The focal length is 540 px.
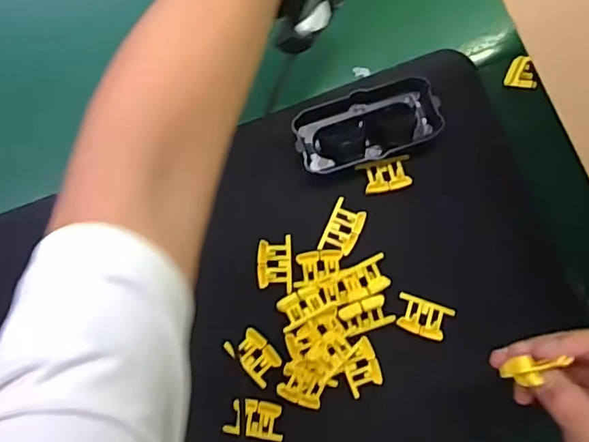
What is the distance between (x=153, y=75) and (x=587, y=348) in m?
0.265

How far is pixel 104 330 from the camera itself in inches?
8.33

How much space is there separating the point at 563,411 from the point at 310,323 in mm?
181

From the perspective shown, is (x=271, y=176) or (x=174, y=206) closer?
(x=174, y=206)

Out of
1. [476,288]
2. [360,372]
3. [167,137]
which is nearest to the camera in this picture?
[167,137]

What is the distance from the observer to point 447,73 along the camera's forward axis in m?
0.437

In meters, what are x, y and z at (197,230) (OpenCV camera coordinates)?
(-0.051, 0.005, 0.284)

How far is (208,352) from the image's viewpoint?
41.6 centimetres

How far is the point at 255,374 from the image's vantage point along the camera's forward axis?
416 millimetres

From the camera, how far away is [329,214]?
42.9 centimetres

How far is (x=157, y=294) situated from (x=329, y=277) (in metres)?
0.208

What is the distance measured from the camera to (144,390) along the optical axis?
8.64 inches

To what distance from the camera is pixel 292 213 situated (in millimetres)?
426

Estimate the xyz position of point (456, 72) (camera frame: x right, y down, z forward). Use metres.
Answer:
(0.131, -0.120, 0.437)

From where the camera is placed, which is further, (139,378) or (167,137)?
(167,137)

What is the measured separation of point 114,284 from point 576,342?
0.773 ft

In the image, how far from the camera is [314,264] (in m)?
0.422

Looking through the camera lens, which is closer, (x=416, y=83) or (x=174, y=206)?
(x=174, y=206)

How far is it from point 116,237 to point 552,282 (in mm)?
358

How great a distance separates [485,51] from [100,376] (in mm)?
402

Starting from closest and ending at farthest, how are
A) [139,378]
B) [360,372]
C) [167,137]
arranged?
1. [139,378]
2. [167,137]
3. [360,372]

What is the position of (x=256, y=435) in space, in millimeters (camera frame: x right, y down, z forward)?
(-29, 163, 408)

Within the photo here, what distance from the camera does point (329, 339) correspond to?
0.407 m
